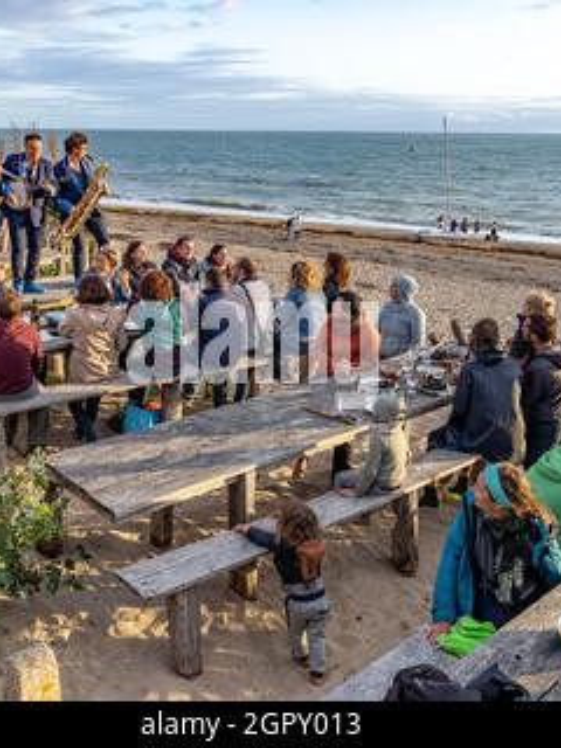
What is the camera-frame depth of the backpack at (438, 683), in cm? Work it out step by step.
Opposite edges: (384, 695), (480, 695)
Actual span across the view ~ 30.3 cm
Span in the image = 480 - 384 = 96 px
Focal length ~ 830 px
Depth = focal length * actual span / span in the image = 830 * 30.3 / 96 = 262.0 cm
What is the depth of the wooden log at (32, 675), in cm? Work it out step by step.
Opposite edges: (32, 642), (32, 701)
Actual span across the view ~ 21.1 cm
Span in the image = 701 - 642 = 59 px
Depth = focal length * actual span / span in the image = 830 * 21.1 / 59 = 296.8 cm
